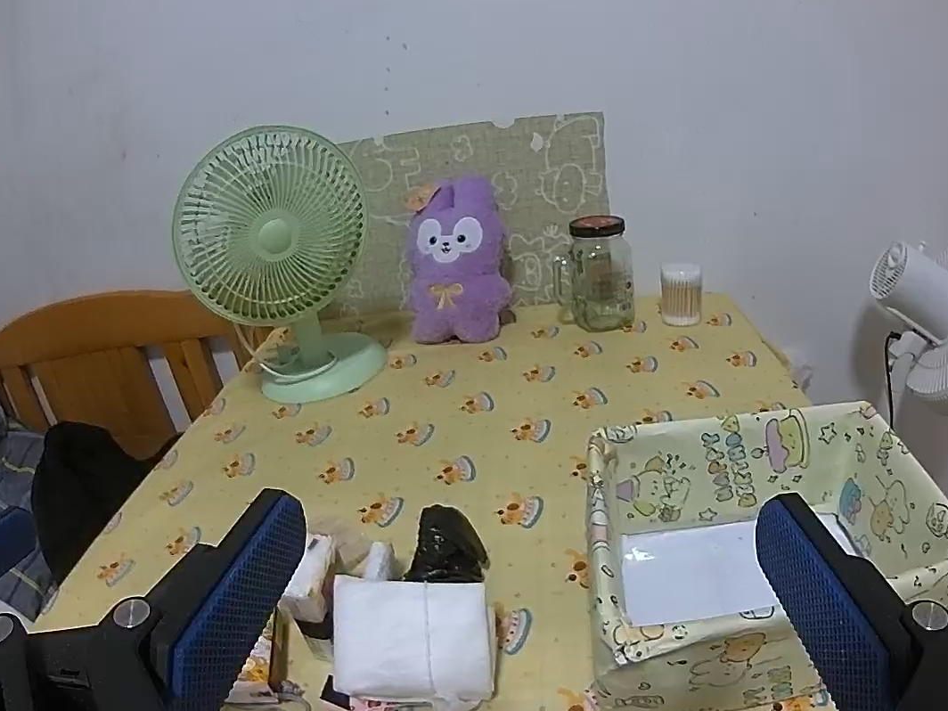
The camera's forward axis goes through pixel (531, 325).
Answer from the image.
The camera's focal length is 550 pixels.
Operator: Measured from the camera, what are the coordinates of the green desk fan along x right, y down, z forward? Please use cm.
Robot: (-25.6, -12.0, 48.8)
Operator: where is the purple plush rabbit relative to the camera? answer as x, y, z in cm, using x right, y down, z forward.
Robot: (-9.4, -13.5, 69.6)
